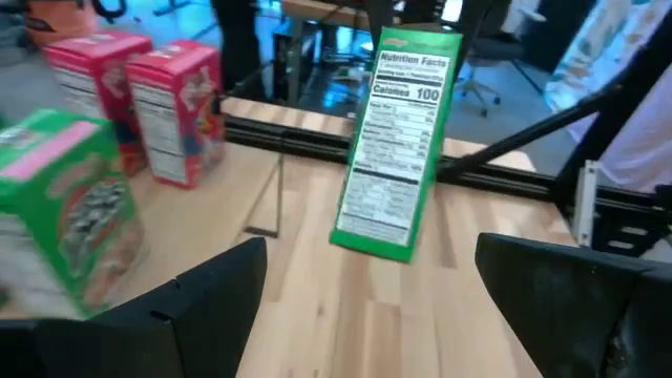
The side of the image the green cereal box at (70, 227) must move toward to reach the red cereal box at (173, 74) is the right.
In image terms, the vertical direction the green cereal box at (70, 227) must move to reach the red cereal box at (173, 74) is up.
